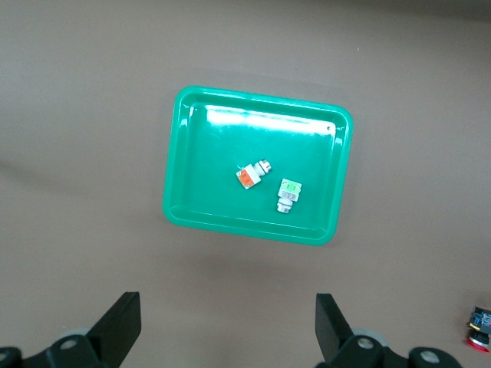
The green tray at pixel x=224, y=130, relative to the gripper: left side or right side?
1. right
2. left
2
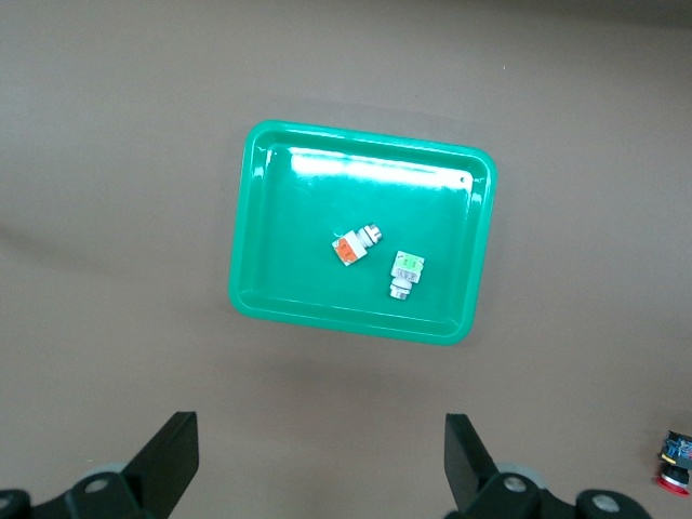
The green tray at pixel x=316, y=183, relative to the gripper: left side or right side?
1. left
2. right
1
